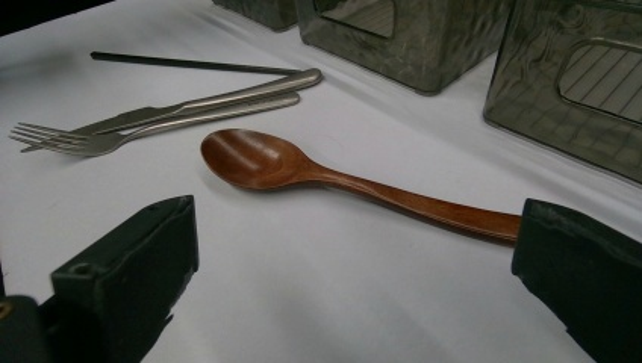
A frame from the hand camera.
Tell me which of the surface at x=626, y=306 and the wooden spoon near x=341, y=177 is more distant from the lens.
The wooden spoon near x=341, y=177.

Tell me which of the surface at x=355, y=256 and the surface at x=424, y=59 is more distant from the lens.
The surface at x=424, y=59.

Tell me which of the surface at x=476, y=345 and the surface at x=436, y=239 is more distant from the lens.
The surface at x=436, y=239.

